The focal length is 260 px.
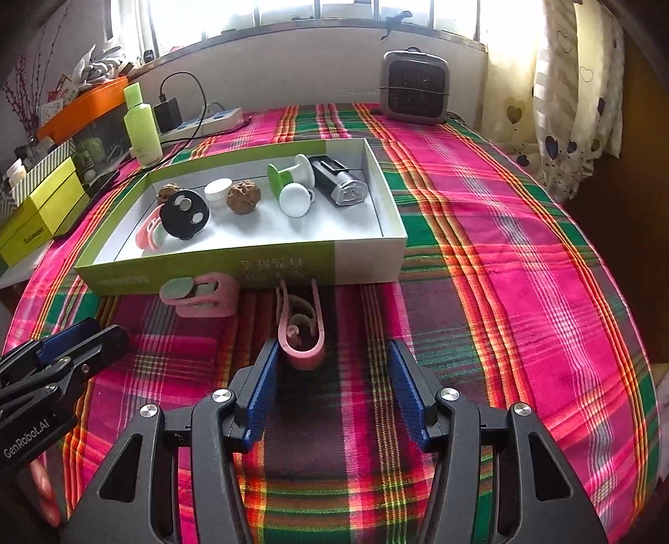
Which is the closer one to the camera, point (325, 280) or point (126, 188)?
point (325, 280)

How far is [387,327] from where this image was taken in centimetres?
13.5

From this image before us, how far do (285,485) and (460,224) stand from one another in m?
0.210

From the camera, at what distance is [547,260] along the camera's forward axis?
0.161 metres

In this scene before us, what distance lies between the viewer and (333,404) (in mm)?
110

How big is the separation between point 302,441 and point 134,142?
0.463 m

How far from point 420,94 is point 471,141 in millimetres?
114

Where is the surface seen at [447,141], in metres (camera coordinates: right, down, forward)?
(0.172, -0.209, 0.317)

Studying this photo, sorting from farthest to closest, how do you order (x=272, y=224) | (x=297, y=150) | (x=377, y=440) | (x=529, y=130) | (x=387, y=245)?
(x=529, y=130)
(x=297, y=150)
(x=272, y=224)
(x=387, y=245)
(x=377, y=440)

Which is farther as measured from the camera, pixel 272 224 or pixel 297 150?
pixel 297 150

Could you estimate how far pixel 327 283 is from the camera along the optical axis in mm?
148

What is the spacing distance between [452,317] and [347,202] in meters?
0.117

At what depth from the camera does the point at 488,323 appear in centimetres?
13.1

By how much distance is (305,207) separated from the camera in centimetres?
18.4

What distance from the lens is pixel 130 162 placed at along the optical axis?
36.9 cm

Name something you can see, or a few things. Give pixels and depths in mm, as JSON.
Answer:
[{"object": "green-sided cardboard tray", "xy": [251, 272], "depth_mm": 137}, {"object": "plaid cloth", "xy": [481, 251], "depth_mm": 168}, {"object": "black-and-silver light", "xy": [340, 180], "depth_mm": 189}, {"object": "small grey heater", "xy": [414, 88], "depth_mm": 315}]

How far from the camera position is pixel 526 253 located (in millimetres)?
166

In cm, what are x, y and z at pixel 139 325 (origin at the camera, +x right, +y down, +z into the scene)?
(-13.1, 3.0, 13.7)
